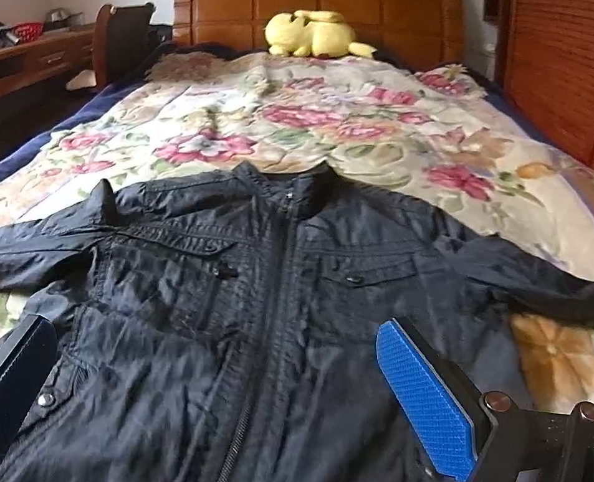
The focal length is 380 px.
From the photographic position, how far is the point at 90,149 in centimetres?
72.2

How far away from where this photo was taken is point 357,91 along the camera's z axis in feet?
3.880

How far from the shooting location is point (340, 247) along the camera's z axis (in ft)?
1.439

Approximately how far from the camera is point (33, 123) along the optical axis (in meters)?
1.151

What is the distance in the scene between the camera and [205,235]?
1.432ft

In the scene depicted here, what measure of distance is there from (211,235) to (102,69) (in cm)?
99.9

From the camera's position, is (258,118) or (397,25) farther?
(397,25)

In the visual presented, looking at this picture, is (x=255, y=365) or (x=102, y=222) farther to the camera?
(x=102, y=222)

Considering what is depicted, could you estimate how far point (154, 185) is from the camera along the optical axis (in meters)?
0.511

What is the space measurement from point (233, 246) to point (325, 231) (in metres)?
0.111

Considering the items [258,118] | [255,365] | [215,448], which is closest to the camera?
[215,448]

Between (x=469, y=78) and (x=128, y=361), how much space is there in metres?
1.527

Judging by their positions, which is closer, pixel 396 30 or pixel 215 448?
pixel 215 448

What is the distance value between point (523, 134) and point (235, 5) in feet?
4.667

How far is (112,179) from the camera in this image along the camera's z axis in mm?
594

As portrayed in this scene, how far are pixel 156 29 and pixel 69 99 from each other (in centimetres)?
55.9

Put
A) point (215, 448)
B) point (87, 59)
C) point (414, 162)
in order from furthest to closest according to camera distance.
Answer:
1. point (87, 59)
2. point (414, 162)
3. point (215, 448)

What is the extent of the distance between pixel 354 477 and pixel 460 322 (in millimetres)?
184

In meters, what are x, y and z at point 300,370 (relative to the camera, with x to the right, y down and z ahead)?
(0.005, 0.095, 0.277)

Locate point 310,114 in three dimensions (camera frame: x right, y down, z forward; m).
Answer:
(0.039, -0.315, 0.947)

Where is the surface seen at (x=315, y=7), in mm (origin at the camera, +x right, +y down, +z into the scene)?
(124, -1057, 1561)

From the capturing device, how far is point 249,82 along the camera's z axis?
4.045 ft

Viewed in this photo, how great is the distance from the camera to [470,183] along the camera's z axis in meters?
0.612
